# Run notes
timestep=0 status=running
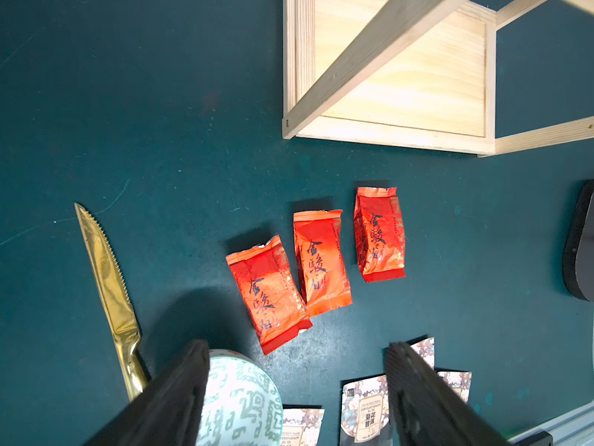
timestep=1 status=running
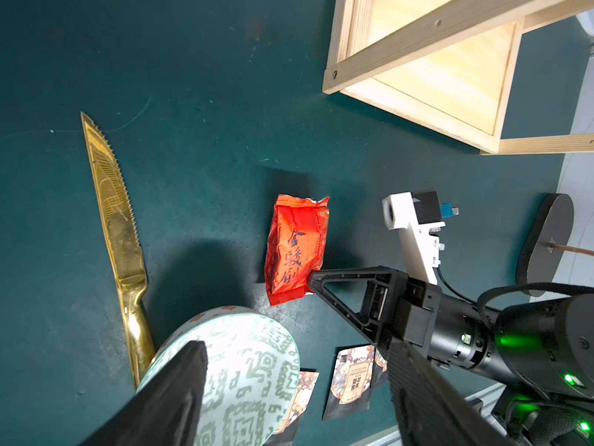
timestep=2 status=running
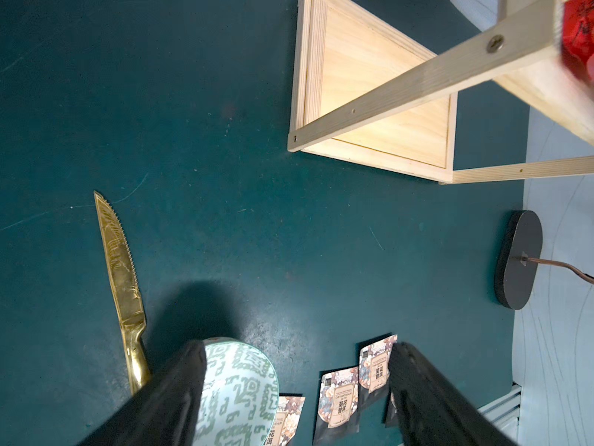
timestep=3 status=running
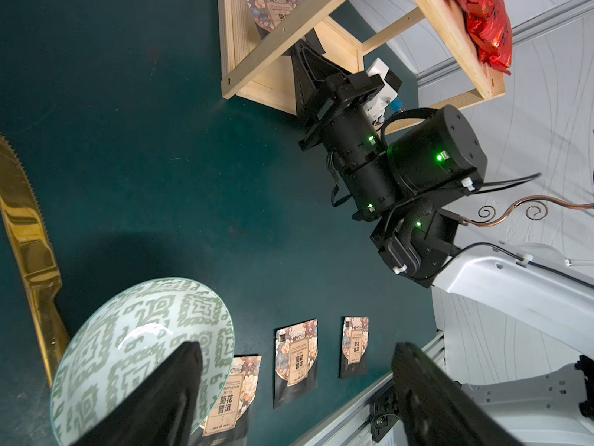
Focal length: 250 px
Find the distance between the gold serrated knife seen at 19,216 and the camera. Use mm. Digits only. 177
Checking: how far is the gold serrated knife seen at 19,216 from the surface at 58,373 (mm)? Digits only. 108
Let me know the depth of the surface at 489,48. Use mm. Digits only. 286
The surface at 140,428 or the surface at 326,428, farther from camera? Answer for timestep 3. surface at 326,428
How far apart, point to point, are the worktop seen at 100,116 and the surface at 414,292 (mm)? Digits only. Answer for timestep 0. 382
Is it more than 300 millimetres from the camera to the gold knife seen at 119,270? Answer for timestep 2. No
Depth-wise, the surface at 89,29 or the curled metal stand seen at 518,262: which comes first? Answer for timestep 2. surface at 89,29
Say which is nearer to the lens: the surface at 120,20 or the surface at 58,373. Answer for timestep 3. surface at 58,373
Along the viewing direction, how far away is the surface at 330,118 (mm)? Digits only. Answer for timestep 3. 242
